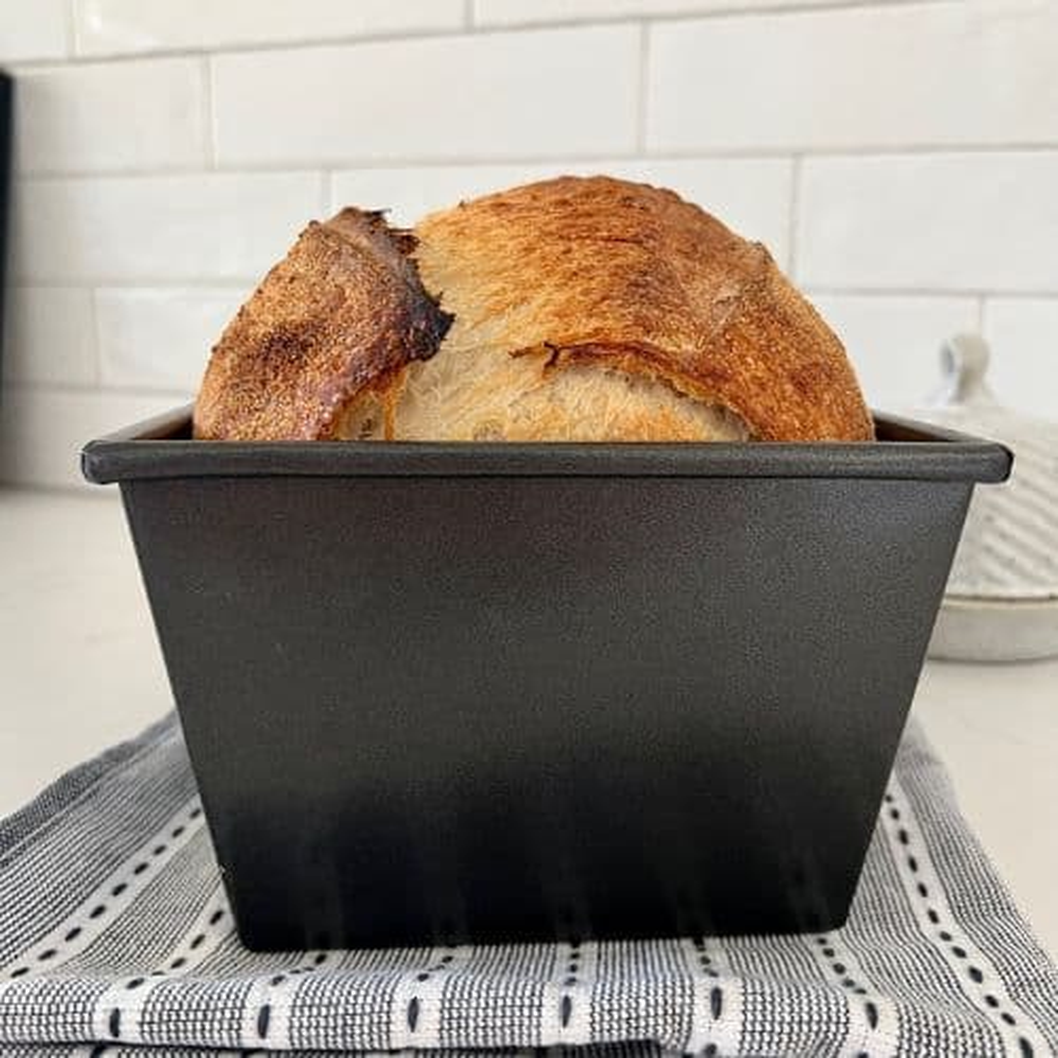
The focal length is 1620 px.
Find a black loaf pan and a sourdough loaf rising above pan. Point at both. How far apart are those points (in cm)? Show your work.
Black loaf pan: pixel (542, 669), depth ≈ 24.4 cm
Sourdough loaf rising above pan: pixel (538, 331), depth ≈ 25.6 cm
Gap in the image plane ≈ 5.2 cm
Depth gap = 25.6 - 24.4 = 1.2 cm
Distance = √(gap in the image plane² + depth gap²) = √(5.2² + 1.2²) = 5.3 cm
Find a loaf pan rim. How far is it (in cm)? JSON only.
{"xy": [544, 462], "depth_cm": 23.1}
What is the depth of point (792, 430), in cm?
25.3
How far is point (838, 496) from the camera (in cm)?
23.7
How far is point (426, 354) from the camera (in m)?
0.252
